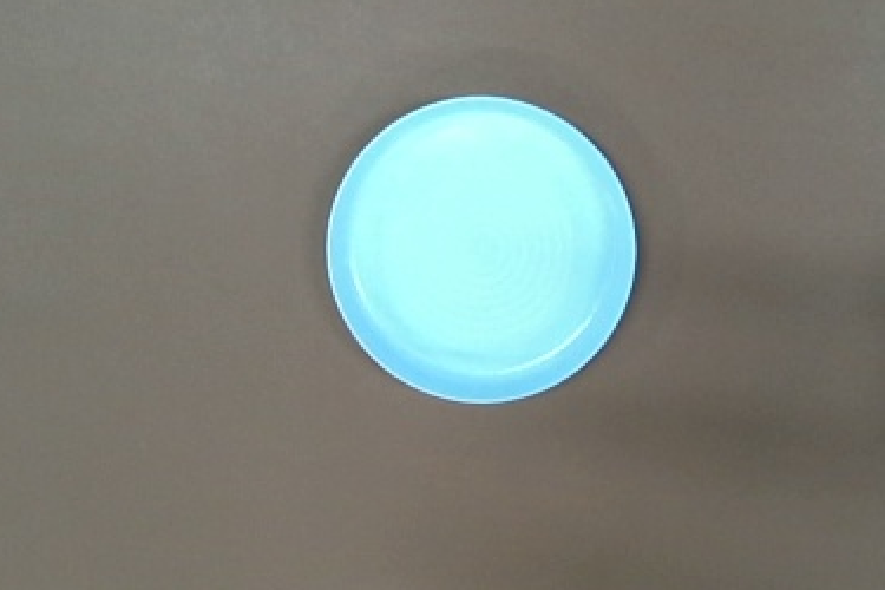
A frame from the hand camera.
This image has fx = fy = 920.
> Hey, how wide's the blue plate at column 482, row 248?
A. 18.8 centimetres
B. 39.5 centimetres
A. 18.8 centimetres
